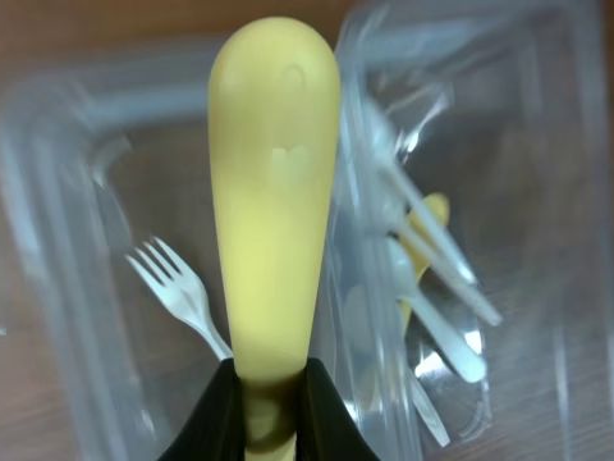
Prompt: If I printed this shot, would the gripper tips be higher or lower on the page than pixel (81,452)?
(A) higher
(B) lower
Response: (A)

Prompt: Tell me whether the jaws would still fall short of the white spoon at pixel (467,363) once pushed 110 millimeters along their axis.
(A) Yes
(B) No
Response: (A)

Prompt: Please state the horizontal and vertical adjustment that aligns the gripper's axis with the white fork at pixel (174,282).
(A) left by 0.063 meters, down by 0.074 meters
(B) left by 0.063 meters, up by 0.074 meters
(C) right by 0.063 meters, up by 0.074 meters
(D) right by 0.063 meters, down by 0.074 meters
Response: (A)

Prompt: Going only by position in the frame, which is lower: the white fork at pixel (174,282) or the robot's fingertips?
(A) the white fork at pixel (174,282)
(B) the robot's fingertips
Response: (B)

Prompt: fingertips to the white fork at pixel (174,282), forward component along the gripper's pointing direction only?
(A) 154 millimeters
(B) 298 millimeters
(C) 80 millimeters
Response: (A)

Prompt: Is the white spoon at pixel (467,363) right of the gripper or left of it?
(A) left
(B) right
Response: (B)

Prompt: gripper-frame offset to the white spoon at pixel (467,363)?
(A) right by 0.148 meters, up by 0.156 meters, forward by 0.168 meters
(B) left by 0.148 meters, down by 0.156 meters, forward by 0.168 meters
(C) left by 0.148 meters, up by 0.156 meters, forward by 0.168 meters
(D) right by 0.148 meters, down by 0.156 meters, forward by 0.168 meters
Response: (D)

